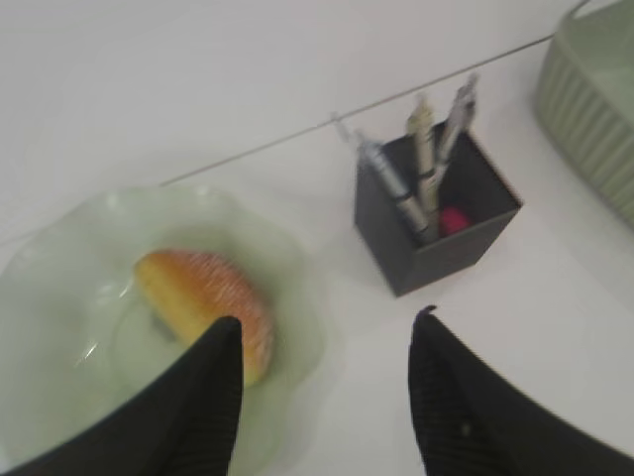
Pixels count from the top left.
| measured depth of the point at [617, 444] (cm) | 32.4 |
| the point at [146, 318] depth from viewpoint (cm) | 36.3 |
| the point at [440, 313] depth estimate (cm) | 36.2 |
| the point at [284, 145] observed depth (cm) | 42.3 |
